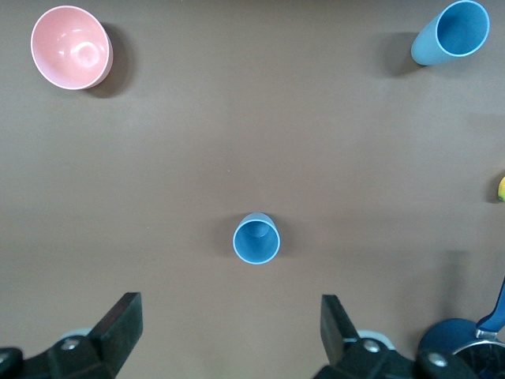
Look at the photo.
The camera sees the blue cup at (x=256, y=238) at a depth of 60.0 cm.
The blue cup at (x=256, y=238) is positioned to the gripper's right.
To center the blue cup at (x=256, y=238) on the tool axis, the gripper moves 1.9 cm right and 8.5 cm down.
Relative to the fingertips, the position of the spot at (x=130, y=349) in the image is lower.
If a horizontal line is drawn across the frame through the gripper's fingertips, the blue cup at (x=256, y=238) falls above it.
